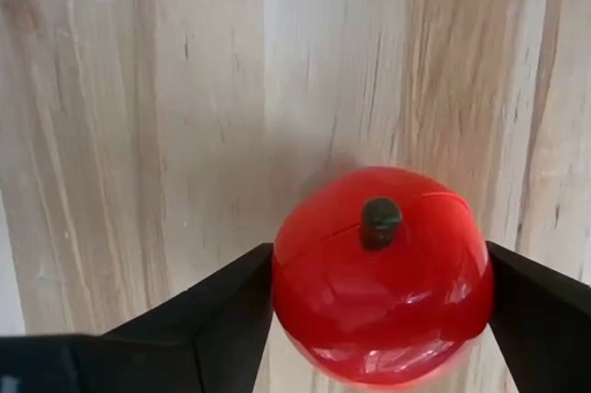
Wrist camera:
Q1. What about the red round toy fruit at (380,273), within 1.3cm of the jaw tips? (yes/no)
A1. No

